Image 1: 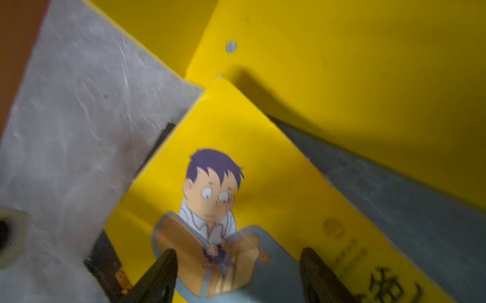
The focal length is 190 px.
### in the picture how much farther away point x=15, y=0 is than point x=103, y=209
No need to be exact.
Roughly 0.08 meters.

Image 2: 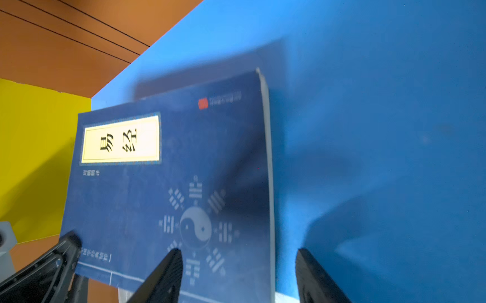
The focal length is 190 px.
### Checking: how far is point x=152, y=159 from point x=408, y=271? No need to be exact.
Roughly 0.15 meters.

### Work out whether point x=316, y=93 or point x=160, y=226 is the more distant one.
Point x=160, y=226.

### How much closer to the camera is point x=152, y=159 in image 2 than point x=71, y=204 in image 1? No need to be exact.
0.07 meters.

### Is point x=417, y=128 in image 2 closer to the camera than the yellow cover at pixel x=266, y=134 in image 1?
Yep.

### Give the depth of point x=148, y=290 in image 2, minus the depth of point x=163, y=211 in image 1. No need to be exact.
-0.06 meters.

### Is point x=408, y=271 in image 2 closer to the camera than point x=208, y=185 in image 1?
Yep.

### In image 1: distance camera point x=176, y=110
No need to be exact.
Roughly 0.18 meters.

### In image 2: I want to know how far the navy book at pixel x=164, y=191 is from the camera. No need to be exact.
Roughly 0.12 meters.

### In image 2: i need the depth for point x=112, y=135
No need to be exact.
Roughly 0.15 meters.

